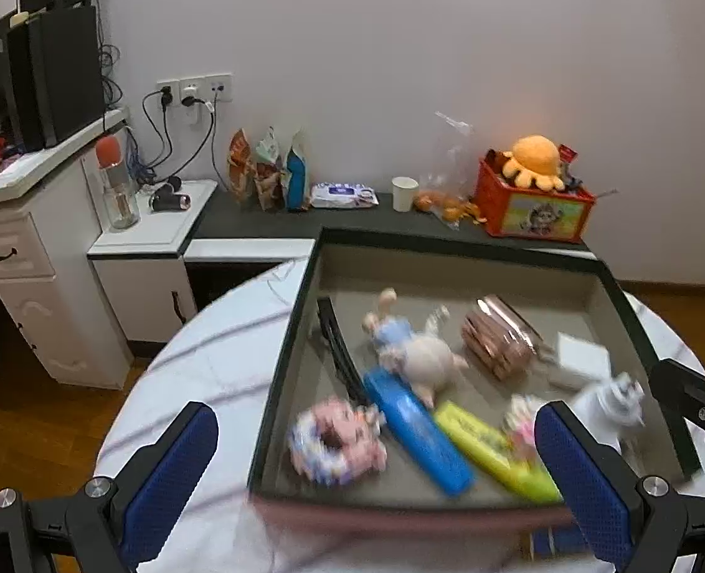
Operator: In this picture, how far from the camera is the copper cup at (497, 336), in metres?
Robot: roughly 0.267 m
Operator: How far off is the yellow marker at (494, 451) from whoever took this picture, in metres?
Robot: roughly 0.217 m
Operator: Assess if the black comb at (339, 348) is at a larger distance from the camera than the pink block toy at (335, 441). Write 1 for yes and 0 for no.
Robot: 1
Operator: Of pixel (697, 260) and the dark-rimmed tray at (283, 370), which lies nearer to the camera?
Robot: the dark-rimmed tray at (283, 370)
